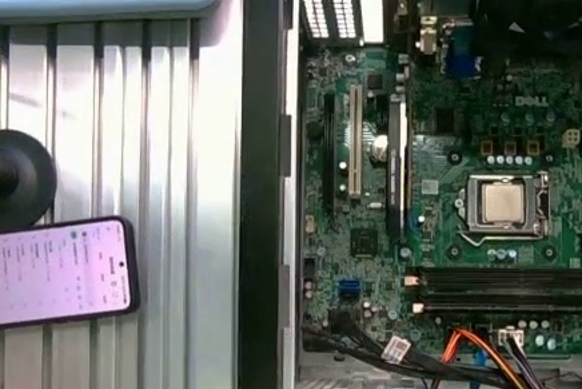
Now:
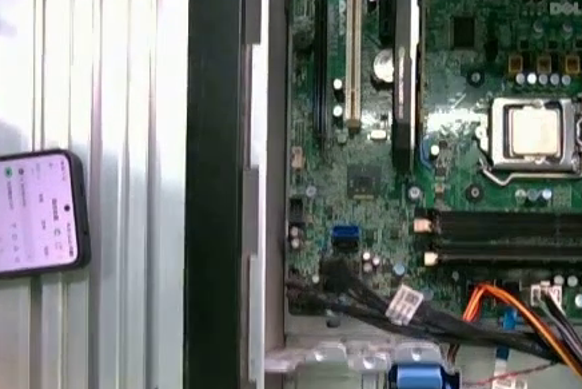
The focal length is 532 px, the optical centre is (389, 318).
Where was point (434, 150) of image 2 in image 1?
[421, 218]
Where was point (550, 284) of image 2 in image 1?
[514, 327]
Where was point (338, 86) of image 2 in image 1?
[343, 166]
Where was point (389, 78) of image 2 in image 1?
[383, 159]
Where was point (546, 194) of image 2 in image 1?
[512, 253]
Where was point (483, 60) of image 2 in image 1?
[461, 143]
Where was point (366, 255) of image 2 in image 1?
[366, 304]
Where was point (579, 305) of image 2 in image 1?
[539, 343]
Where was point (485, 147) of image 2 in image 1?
[462, 215]
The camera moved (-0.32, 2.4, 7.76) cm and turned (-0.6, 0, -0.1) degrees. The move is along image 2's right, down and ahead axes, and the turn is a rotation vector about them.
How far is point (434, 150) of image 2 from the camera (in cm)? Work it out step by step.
Match in image 1: (421, 218)
Lens distortion: small
Corrected for the turn = (421, 218) rotated by (0.6, 0, 0.1) degrees = (421, 212)
Parallax in y = 212 - 150 = 62 px
Pixels from centre = 212 - 318 = -106 px
Depth = (focal length × move down - pixels from centre × move ahead) / parallax = (532 × 2.4 - (-106) × 7.76) / 62 = (1276.8 - (-822.56)) / 62 = 2099.36 / 62 = 33.9 cm
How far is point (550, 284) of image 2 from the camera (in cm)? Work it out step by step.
Match in image 1: (514, 327)
Lens distortion: small
Corrected for the turn = (514, 327) rotated by (0.6, 0, 0.1) degrees = (514, 322)
Parallax in y = 322 - 284 = 38 px
Pixels from centre = 322 - 318 = 4 px
Depth = (focal length × move down - pixels from centre × move ahead) / parallax = (532 × 2.4 - 4 × 7.76) / 38 = (1276.8 - 31.04) / 38 = 1245.76 / 38 = 32.8 cm
